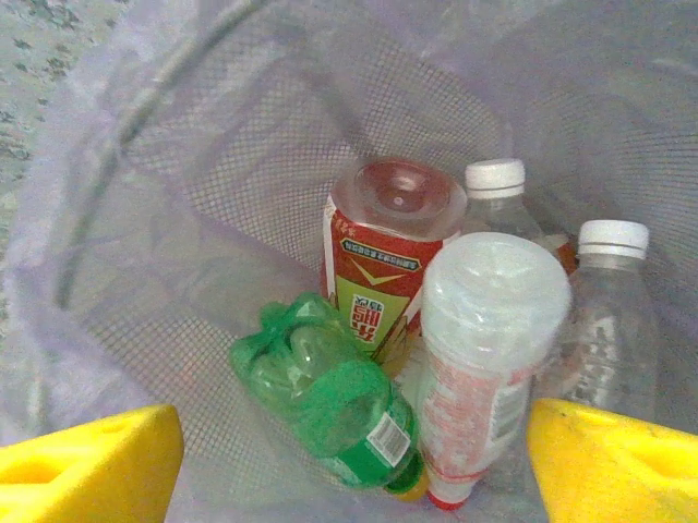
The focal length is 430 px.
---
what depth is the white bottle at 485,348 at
161 mm, roughly.
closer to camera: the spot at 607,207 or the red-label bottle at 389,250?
The red-label bottle at 389,250 is closer to the camera.
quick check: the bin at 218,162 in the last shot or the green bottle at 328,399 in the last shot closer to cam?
The bin is closest.
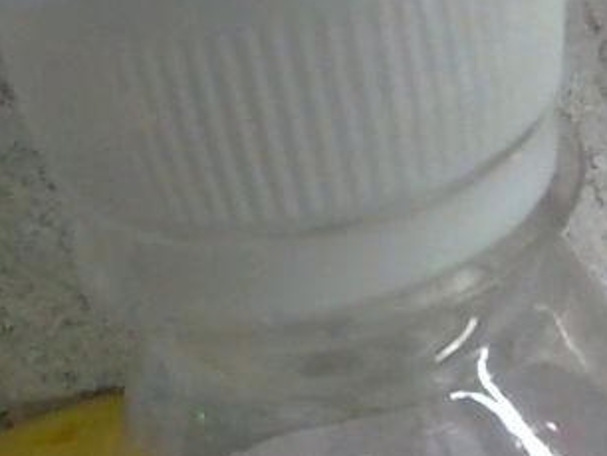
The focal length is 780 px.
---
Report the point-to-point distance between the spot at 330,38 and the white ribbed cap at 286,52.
Best guess: 4 mm.
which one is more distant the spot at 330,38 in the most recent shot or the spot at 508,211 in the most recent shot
Farther: the spot at 508,211 in the most recent shot
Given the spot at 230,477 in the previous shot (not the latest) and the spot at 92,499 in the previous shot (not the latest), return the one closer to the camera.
Pretty sure it's the spot at 92,499 in the previous shot (not the latest).
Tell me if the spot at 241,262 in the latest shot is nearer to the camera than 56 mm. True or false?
false
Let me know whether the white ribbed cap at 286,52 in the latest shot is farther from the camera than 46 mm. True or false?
true
